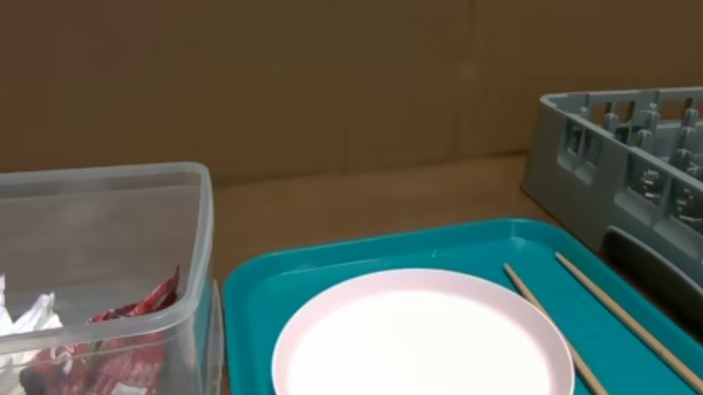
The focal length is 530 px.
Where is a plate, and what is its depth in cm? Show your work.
Position in the image: (425, 371)
Opposite edges: (272, 377), (574, 377)
Size in the image = 574 - 272 = 302 px
Real size ≈ 18.4 cm
Depth = focal length * real size / size in the image = 530 * 18.4 / 302 = 32.3 cm
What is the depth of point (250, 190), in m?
0.576
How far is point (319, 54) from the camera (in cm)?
55.0
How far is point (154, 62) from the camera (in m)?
0.506
